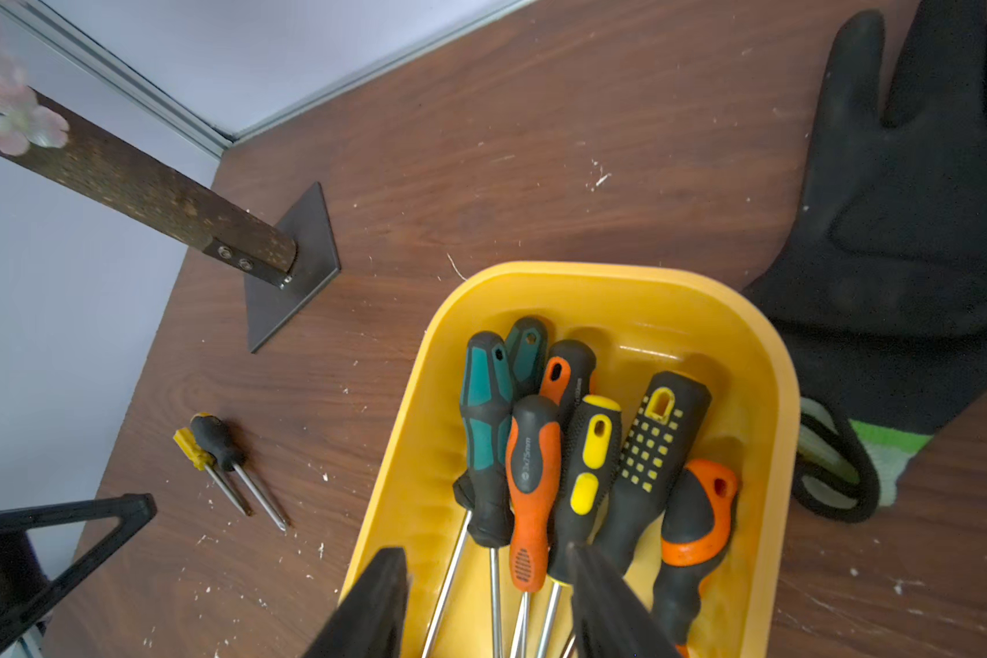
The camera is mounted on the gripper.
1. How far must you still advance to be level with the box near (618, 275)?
Something like 10.2 centimeters.
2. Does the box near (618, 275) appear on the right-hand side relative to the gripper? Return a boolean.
True
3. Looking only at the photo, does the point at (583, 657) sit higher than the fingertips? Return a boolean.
False.
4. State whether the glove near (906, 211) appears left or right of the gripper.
Pretty sure it's right.
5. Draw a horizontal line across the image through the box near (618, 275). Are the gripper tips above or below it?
In the image, the gripper tips are below the box near (618, 275).
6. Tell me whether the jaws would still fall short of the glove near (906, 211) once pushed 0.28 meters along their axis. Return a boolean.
False
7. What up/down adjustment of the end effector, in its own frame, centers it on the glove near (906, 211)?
Shift 6.4 centimeters up.
